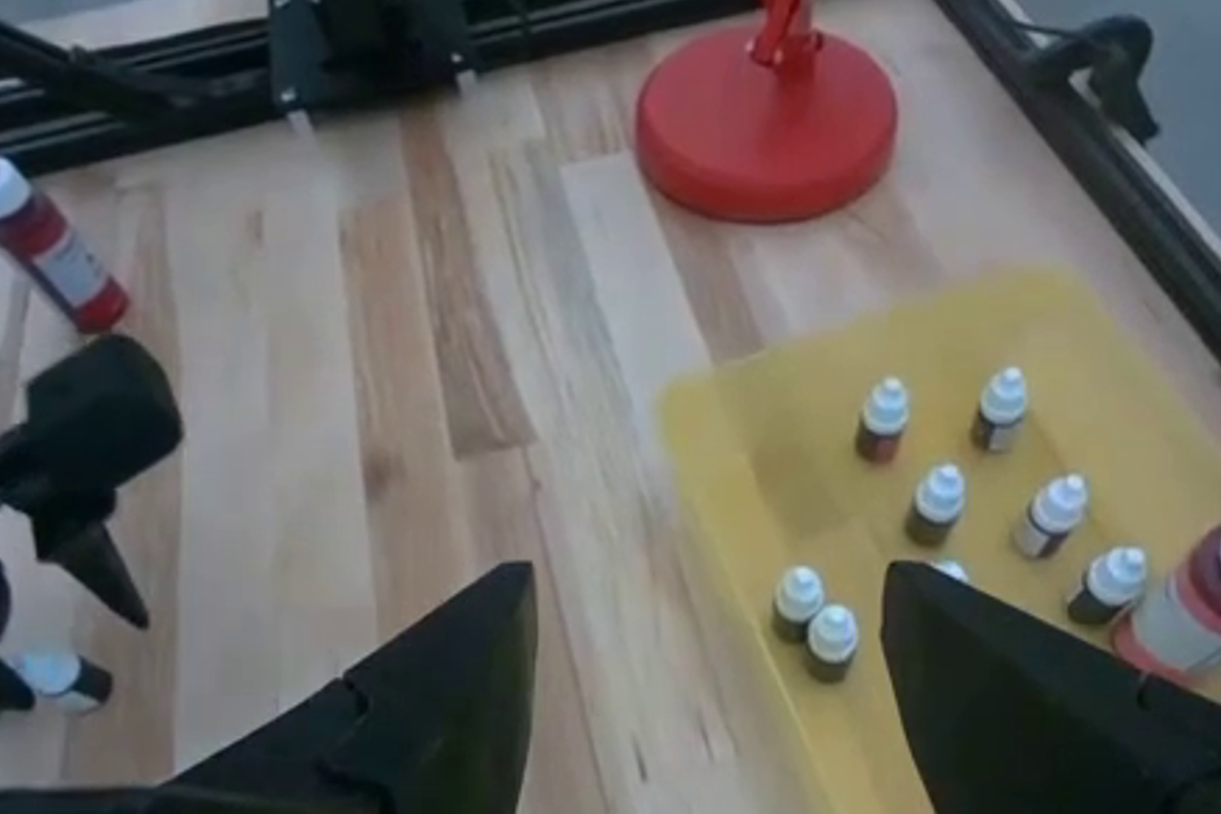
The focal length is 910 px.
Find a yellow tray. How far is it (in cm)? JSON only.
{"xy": [793, 505], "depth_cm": 39.8}
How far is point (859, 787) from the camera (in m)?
0.33
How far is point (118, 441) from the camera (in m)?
0.30
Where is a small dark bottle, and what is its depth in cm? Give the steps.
Pixel: (885, 408)
Edge pixels: (867, 461), (899, 380)
Size in the image = sqrt((899 - 867)^2 + (461 - 380)^2) = 87 px
True size ≈ 4.0 cm
Depth = focal length * true size / size in the image = 910 * 4.0 / 87 = 41.8 cm
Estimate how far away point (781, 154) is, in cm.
48.1
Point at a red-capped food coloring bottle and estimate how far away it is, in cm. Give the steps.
Pixel: (18, 216)
Edge pixels: (3, 250), (52, 201)
Size in the image = sqrt((52 - 3)^2 + (250 - 201)^2) = 69 px
True size ≈ 3.3 cm
Depth = focal length * true size / size in the image = 910 * 3.3 / 69 = 43.5 cm
